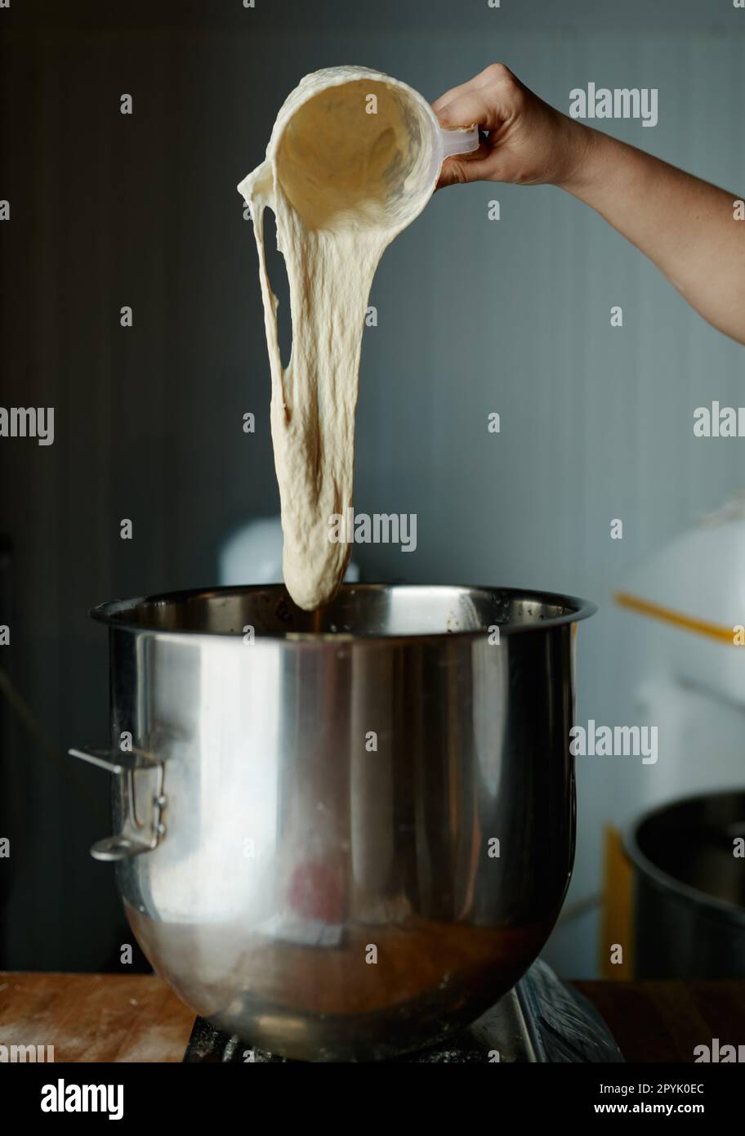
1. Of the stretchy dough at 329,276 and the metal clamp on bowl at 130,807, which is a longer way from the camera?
The stretchy dough.
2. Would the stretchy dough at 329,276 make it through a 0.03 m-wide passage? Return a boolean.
False
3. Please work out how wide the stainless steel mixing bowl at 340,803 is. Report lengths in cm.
35.9 cm.
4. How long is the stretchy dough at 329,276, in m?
0.425 m.
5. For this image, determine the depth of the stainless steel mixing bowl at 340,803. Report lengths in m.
0.969 m.
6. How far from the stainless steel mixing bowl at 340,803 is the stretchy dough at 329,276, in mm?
472 mm.
